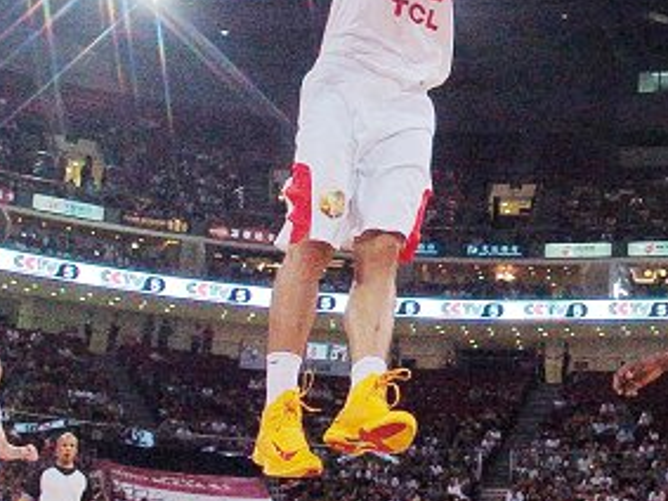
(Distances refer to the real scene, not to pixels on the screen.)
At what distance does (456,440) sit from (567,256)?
5720 millimetres

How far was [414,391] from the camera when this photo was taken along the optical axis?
33571mm

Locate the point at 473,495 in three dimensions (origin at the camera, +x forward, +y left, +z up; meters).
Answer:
(29.37, -3.00, -5.23)

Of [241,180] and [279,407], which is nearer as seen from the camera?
[279,407]

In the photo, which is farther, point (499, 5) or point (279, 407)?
point (499, 5)

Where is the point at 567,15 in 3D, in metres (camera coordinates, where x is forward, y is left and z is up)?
(31.54, -5.47, 5.55)

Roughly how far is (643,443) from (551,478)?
2521 mm

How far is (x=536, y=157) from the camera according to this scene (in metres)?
36.8

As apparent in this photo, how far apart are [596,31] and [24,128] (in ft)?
45.3

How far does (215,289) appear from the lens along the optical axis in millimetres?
33408

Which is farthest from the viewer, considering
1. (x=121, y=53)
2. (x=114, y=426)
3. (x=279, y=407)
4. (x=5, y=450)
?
(x=121, y=53)

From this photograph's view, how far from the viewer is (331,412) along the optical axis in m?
30.6

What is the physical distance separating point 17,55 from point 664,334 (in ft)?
56.5

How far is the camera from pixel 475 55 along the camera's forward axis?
34.6 meters

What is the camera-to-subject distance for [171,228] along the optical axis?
1326 inches

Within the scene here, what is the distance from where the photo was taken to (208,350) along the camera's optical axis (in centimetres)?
3568

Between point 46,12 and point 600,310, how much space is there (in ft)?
48.0

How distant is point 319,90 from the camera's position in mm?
4152

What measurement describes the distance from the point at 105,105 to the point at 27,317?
5.60 meters

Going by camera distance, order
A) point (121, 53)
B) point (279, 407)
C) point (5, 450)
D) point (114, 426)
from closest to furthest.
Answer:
1. point (279, 407)
2. point (5, 450)
3. point (114, 426)
4. point (121, 53)

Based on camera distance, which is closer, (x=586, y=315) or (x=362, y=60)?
(x=362, y=60)

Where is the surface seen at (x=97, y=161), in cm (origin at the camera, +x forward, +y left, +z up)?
(3475, 566, 220)

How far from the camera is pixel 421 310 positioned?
33.2 meters
